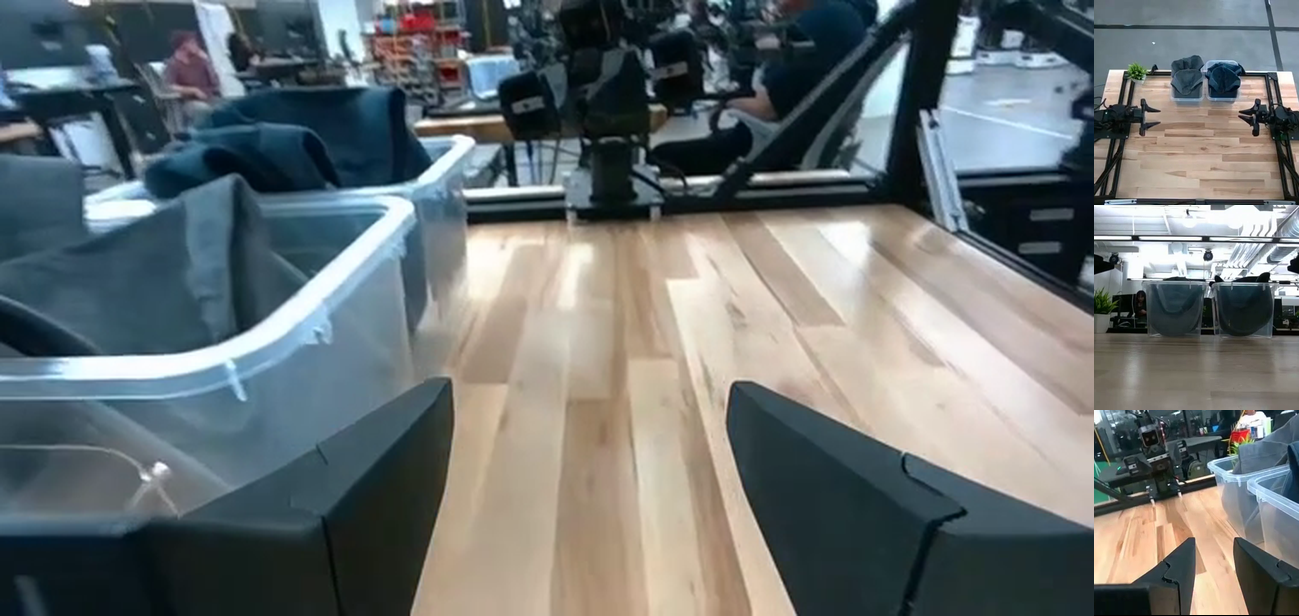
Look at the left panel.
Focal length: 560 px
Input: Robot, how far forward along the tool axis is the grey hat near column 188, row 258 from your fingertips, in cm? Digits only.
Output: 20.5
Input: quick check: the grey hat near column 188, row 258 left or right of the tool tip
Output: left
